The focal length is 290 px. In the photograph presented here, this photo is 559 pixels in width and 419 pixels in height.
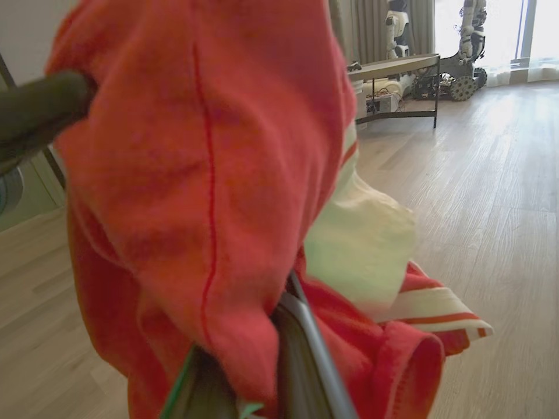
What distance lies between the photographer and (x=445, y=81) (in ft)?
9.31

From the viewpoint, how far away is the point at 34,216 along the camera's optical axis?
6.278ft

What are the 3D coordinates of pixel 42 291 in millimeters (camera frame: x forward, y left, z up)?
(1110, 975, -341)

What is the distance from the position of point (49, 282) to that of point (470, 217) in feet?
5.53

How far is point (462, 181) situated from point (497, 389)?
97.9cm

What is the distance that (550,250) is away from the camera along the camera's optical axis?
862mm

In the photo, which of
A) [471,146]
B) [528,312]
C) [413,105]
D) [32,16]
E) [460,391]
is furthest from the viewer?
[413,105]

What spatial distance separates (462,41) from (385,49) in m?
0.72

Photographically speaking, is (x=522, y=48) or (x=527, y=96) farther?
(x=522, y=48)

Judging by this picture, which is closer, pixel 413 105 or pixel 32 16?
pixel 32 16

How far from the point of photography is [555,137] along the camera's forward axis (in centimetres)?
157.9

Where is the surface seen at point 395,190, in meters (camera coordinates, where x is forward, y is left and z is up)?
(1.359, -0.521, 0.085)

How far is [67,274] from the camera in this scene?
1.19 m

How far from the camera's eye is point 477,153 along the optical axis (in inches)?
62.06

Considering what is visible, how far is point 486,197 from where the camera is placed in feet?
3.86

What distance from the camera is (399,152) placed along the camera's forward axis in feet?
5.92

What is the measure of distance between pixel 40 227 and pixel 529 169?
2.73 meters

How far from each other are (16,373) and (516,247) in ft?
4.96

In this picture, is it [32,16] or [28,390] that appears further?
[32,16]

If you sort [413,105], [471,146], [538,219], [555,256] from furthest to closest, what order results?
1. [413,105]
2. [471,146]
3. [538,219]
4. [555,256]

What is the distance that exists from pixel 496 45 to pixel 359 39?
133.1 centimetres

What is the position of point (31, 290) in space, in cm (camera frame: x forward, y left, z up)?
(113.2, 104.6, -34.2)

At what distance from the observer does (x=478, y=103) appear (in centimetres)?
251.9
